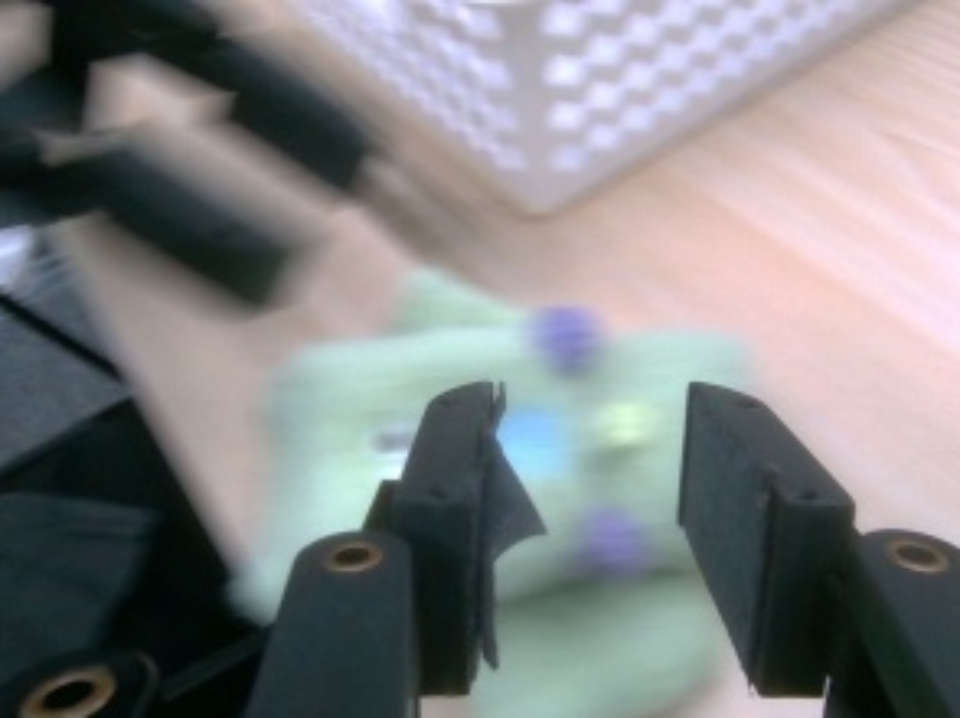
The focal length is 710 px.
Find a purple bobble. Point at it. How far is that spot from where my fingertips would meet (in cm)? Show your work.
Where the fingertips would meet: at (580, 432), depth ≈ 11.2 cm
Purple bobble: at (566, 334), depth ≈ 15.7 cm
Ahead = object depth - fingertip depth = 15.7 - 11.2 = 4.5 cm
Right of the fingertips ≈ 0.0 cm
Down from the fingertips ≈ -1.9 cm
Straight-line distance = √(ahead² + right² + down²) = √(4.5² + 0.0² + (-1.9)²) = 4.9 cm
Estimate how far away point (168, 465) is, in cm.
29.9
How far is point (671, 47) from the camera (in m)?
0.226
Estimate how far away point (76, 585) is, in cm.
27.1
